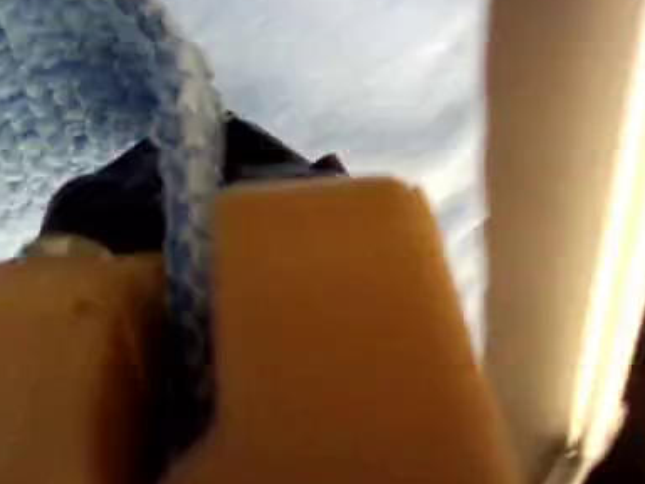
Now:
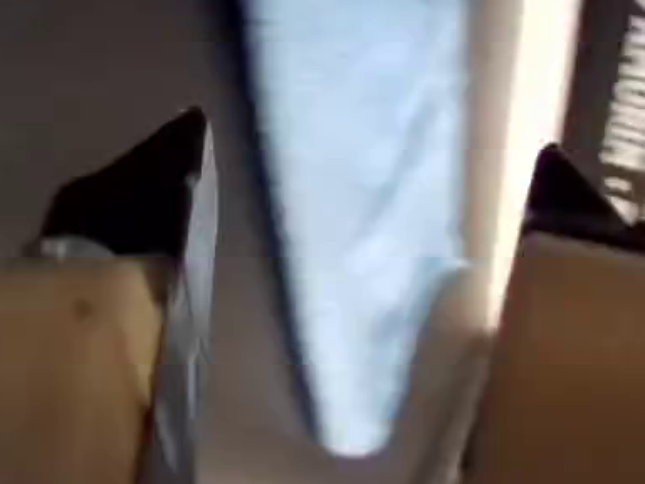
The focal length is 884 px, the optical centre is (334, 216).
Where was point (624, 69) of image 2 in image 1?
out of view
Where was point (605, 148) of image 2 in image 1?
out of view
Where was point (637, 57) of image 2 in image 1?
out of view
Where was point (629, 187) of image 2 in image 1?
out of view
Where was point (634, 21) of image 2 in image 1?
out of view
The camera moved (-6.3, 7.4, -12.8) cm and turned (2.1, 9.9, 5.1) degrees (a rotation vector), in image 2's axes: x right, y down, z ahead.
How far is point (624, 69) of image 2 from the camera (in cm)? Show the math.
Same point in image 1: out of view, so can't triangulate
Depth by eye: about 65.0 cm
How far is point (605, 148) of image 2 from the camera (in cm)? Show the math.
Same point in image 1: out of view, so can't triangulate
Depth by eye: about 71.4 cm
